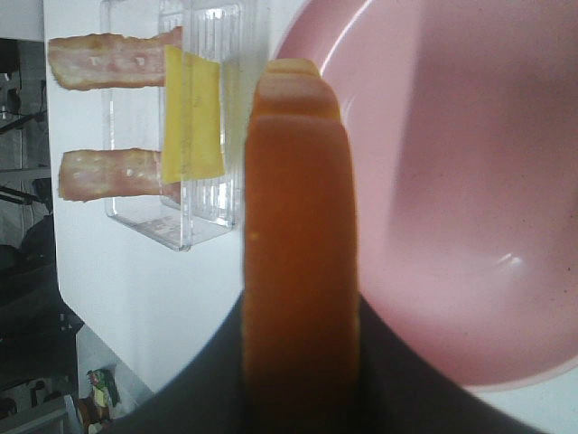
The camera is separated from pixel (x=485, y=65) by 21 centimetres.
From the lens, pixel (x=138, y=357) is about 52 centimetres away.
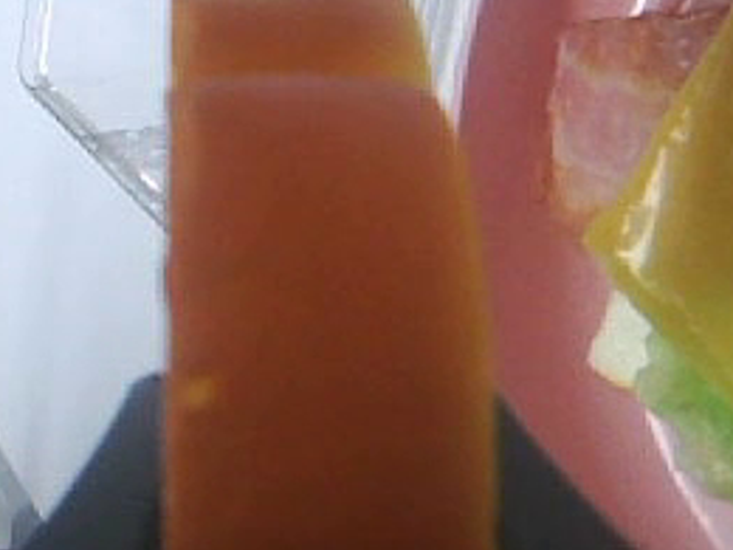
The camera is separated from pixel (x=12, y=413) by 60 centimetres.
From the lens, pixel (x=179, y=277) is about 8 centimetres away.
